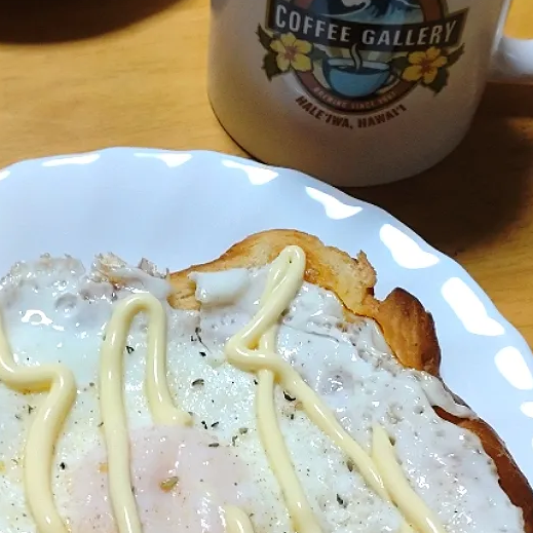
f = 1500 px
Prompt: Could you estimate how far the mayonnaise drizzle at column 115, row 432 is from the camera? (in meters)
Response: It's about 0.330 meters away.

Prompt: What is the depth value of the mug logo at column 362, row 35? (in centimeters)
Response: The depth is 35.7 centimeters.

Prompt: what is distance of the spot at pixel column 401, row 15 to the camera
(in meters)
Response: It's about 0.354 meters away.

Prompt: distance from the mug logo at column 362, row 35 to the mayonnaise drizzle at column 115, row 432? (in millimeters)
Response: Just about 111 millimeters.

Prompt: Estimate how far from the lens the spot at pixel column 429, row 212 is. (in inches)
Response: Roughly 16.4 inches.

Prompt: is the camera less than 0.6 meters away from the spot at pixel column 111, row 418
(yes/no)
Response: Yes

